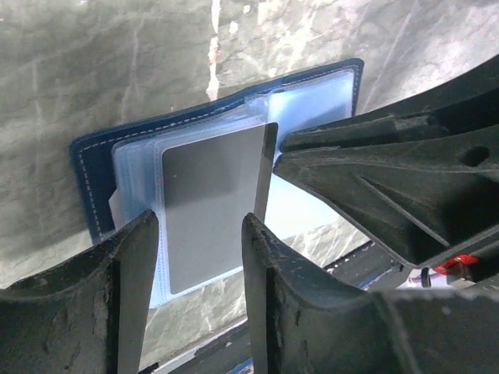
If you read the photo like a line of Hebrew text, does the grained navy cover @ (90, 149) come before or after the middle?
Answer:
after
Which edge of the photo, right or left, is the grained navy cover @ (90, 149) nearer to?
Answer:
left
